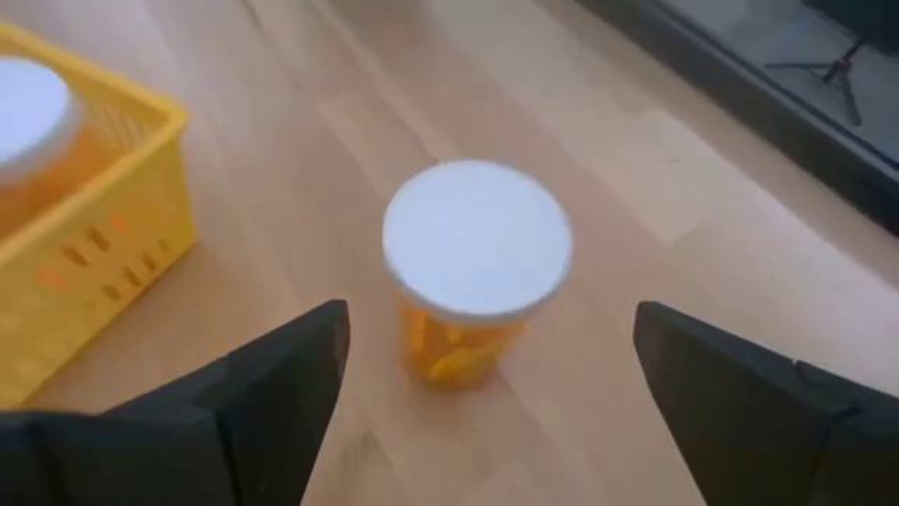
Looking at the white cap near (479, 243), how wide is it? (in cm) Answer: Around 4.8 centimetres across.
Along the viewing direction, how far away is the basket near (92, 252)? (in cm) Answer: About 12.9 centimetres from the camera.
